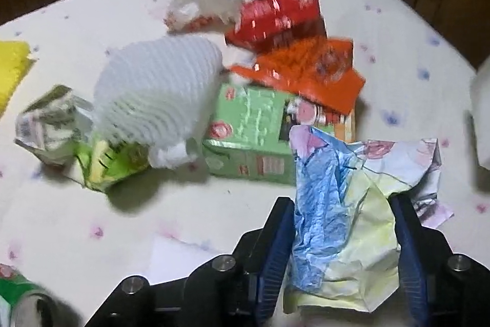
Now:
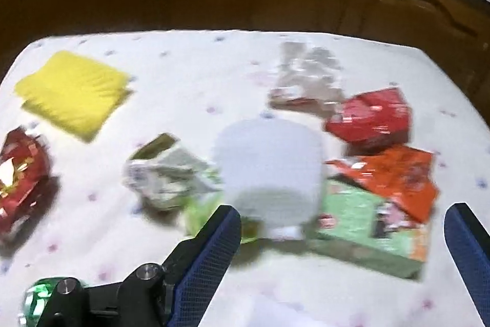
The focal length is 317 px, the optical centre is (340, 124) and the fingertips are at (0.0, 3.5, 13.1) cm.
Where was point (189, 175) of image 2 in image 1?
[71, 115]
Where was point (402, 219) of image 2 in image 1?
[316, 114]
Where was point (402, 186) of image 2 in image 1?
[314, 77]
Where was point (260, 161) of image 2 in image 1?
[140, 80]
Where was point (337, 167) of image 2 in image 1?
[239, 74]
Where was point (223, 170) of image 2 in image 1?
[102, 99]
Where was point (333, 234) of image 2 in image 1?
[230, 145]
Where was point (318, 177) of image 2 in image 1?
[201, 80]
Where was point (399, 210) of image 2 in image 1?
[312, 104]
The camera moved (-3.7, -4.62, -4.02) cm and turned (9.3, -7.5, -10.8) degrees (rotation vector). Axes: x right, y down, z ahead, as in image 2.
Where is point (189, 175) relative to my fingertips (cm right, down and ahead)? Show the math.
Match in image 1: (71, 115)
Lens distortion: too large to triangulate
Depth: about 20.6 cm
Right of the camera: about -10.7 cm
Down from the camera: about 3.6 cm
From the fingertips = (right, down, depth) - fingertips = (-10.7, 3.6, 20.6) - (0.0, 3.5, 13.1) = (-10.7, 0.1, 7.5) cm
Is that point where the fingertips would close? no
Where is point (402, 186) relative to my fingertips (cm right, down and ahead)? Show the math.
Match in image 1: (314, 77)
Lens distortion: small
Without the rotation = (314, 77) rotated by (-9.3, 7.5, 10.8) degrees = (360, 128)
Parallax in y = 128 - 186 = -58 px
Pixels from centre = 128 - 124 = 4 px
Depth = (focal length * move down - pixels from centre * move ahead) / parallax = (317 * (-4.62) - 4 * (-4.02)) / (-58) = (-1464.54 - (-16.08)) / (-58) = -1448.46 / (-58) = 25.0 cm
Right of the camera: about 5.0 cm
Down from the camera: about 4.9 cm
From the fingertips = (right, down, depth) - fingertips = (5.0, 4.9, 25.0) - (0.0, 3.5, 13.1) = (5.0, 1.4, 11.9) cm
Is that point where the fingertips would close? no
